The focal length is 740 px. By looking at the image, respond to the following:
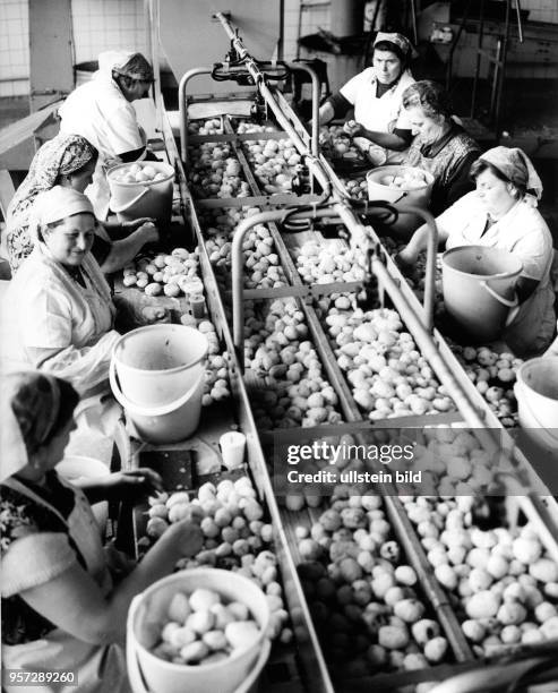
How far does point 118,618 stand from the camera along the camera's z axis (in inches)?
70.8

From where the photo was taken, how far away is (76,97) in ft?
16.5

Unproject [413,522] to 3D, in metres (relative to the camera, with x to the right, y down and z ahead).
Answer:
(0.40, 0.52, 2.19)

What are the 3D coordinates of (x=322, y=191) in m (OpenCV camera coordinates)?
(0.25, -0.88, 4.23)

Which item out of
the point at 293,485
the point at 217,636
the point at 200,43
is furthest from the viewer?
the point at 200,43

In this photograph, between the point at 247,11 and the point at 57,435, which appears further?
the point at 247,11

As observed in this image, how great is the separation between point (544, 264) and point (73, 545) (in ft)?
8.02

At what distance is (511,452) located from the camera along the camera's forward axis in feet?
7.54

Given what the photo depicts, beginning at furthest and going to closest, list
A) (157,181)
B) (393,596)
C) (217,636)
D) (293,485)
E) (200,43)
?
(200,43) > (157,181) > (293,485) > (393,596) > (217,636)

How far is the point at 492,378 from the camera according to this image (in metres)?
2.87

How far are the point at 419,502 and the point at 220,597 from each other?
0.74 meters

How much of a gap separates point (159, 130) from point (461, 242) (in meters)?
3.67

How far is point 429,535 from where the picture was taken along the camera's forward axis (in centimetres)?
213

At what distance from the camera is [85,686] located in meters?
1.89

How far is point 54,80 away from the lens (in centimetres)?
776

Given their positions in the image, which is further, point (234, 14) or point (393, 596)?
point (234, 14)

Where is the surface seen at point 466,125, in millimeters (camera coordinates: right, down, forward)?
(1835, -2162, 7234)

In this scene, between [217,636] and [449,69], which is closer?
[217,636]

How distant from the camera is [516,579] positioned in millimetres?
2023

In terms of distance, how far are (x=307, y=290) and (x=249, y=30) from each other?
14.2ft

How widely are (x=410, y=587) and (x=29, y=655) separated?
101cm

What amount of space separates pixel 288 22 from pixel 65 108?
531 cm

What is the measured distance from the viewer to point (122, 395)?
2590mm
